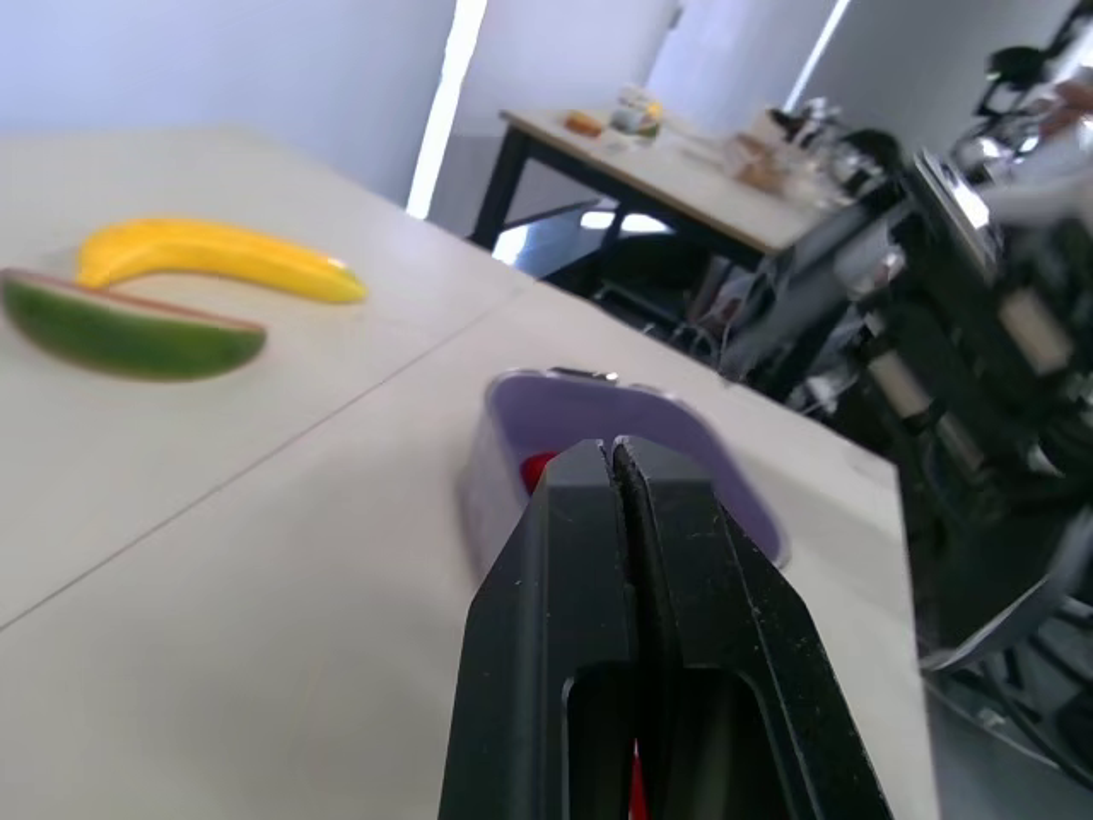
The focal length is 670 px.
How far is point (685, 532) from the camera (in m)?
0.068
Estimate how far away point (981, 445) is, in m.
0.167
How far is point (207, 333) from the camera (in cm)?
38.5
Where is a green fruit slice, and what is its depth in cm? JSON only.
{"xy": [105, 332], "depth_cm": 35.8}
